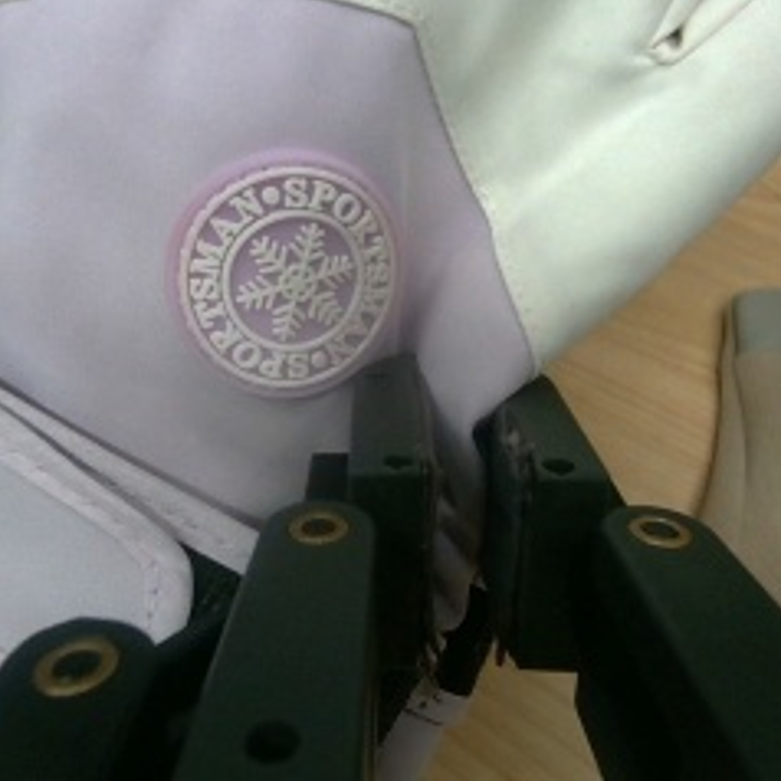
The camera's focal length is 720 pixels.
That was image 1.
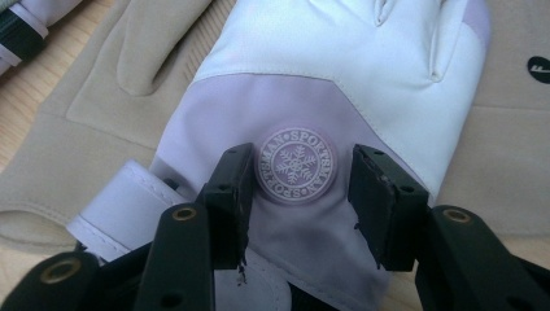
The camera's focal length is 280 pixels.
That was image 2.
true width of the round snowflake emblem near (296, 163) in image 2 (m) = 0.026
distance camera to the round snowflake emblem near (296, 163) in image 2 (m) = 0.098
